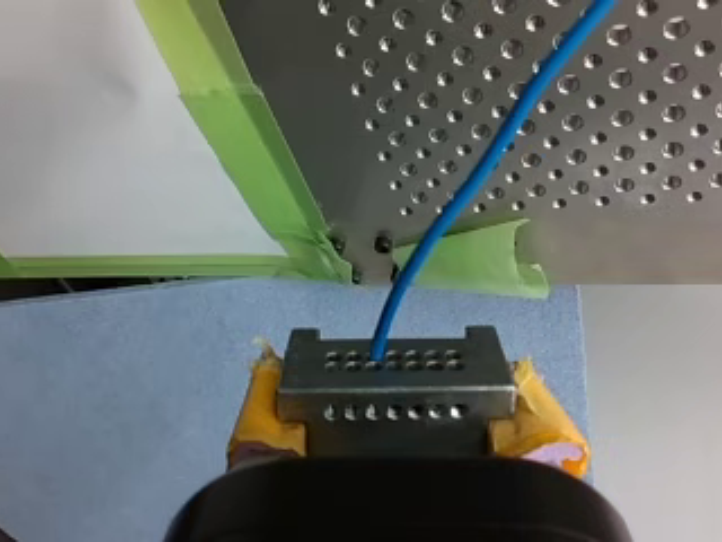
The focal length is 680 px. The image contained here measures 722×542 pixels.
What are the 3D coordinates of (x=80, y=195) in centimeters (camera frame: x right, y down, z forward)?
(-17.5, -4.7, 43.2)

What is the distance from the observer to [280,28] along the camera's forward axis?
11.49 inches

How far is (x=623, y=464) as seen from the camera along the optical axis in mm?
629

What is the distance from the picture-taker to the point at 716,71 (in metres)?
0.260

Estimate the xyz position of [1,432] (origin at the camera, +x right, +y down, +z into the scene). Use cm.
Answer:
(-32.7, 14.7, 62.8)

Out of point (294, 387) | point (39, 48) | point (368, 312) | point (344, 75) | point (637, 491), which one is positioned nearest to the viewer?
point (294, 387)

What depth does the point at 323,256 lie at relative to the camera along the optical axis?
0.413 meters

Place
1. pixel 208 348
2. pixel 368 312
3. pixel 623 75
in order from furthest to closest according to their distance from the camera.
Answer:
1. pixel 208 348
2. pixel 368 312
3. pixel 623 75

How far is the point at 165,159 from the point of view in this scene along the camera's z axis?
1.244 feet

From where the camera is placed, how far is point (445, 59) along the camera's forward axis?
0.285 metres

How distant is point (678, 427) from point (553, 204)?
0.316m

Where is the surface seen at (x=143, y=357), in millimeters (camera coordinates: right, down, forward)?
(-172, 69, 541)

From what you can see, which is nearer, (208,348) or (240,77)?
(240,77)

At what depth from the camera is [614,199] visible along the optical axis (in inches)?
12.83

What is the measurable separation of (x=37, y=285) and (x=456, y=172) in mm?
376

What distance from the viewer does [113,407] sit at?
58.5 cm

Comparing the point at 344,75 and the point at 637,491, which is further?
the point at 637,491

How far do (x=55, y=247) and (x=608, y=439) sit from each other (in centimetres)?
47.8

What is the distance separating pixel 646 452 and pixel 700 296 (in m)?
0.236

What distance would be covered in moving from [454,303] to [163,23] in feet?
0.784

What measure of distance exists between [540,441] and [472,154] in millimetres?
229

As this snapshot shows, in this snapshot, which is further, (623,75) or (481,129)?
(481,129)

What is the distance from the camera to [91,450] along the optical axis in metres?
0.629
